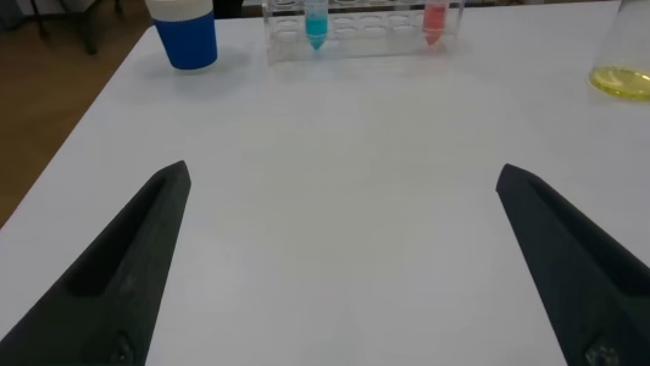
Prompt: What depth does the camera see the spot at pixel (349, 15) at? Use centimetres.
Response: around 50.9 centimetres

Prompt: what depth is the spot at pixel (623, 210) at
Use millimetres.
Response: around 309 millimetres

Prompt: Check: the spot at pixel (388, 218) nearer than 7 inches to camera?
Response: nope

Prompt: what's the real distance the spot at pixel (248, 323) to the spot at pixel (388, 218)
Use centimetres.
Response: around 13.0 centimetres

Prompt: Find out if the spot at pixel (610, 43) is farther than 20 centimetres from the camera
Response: yep

